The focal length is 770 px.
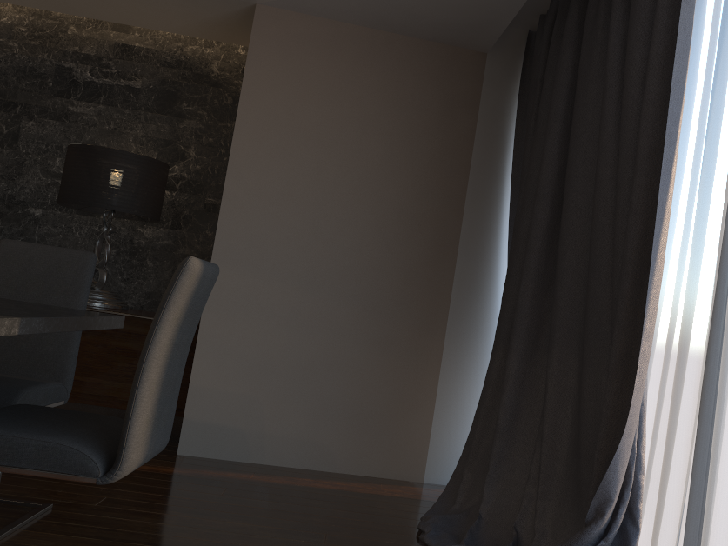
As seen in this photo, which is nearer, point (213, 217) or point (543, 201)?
point (543, 201)

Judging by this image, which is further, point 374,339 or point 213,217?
point 213,217

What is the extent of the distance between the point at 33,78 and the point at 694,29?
428 cm

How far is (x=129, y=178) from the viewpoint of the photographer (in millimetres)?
4668

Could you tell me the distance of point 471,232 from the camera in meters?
4.37

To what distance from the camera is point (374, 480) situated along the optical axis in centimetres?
419

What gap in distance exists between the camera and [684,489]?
2324 mm

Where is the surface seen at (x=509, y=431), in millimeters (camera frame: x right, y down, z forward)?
(634, 693, 3305)

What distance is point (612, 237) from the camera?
286cm

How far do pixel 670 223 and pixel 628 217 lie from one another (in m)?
0.19

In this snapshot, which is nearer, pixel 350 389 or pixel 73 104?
pixel 350 389

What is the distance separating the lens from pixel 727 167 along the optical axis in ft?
7.95

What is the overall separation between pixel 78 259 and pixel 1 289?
29 cm

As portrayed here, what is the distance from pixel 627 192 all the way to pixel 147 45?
3.73m

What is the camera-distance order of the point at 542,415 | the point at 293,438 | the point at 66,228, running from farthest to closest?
1. the point at 66,228
2. the point at 293,438
3. the point at 542,415

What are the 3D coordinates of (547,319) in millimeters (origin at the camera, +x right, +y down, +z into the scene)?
(825, 210, 3381)

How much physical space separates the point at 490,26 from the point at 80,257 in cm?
237

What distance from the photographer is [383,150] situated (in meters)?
4.35

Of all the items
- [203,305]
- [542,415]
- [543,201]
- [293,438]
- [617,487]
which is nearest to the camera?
[203,305]

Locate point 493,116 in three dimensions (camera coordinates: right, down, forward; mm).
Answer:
(760, -919, 4412)

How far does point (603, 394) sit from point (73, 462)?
5.91 ft

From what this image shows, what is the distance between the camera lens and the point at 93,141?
17.3 feet

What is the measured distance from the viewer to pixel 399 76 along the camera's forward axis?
4.37m
